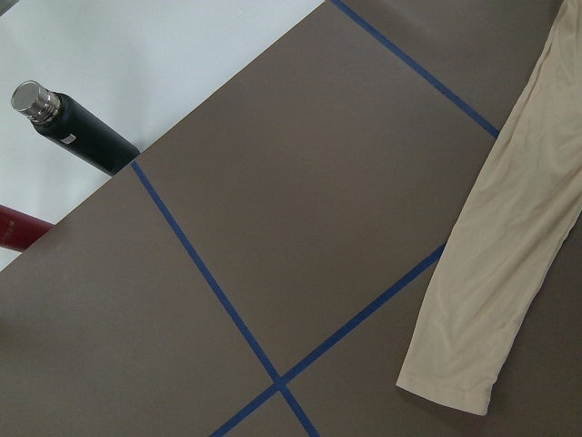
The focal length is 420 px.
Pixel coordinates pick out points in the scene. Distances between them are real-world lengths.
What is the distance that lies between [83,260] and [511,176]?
1.961 ft

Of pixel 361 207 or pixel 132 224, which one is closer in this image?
pixel 361 207

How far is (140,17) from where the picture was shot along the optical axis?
0.893 metres

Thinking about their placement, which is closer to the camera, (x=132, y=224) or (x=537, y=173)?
(x=537, y=173)

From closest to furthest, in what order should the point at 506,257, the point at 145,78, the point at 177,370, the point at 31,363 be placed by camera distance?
1. the point at 506,257
2. the point at 177,370
3. the point at 31,363
4. the point at 145,78

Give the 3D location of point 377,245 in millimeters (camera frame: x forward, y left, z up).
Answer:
(527, -108, -30)

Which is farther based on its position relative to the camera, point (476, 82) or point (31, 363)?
point (31, 363)

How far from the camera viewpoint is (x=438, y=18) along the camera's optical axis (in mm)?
598

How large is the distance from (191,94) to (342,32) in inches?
12.46

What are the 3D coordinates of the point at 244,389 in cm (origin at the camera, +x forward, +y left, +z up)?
(51.7, 5.8, -20.5)

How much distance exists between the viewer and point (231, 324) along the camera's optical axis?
544 mm

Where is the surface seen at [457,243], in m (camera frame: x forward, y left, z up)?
(0.501, -0.197, -0.027)

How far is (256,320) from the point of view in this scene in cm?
53.8

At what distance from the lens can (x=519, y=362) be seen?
0.453 m

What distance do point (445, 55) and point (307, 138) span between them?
0.718 ft

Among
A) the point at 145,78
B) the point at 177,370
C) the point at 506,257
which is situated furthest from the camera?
the point at 145,78

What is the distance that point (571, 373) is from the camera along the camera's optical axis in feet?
1.435

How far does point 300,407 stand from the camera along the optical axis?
1.624 feet

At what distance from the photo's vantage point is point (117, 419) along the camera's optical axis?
1.790 feet

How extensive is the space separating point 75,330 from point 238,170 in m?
0.324

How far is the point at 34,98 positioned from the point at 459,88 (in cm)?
58.5

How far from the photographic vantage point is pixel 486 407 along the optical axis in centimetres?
43.7

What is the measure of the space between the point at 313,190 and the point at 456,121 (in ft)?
0.672
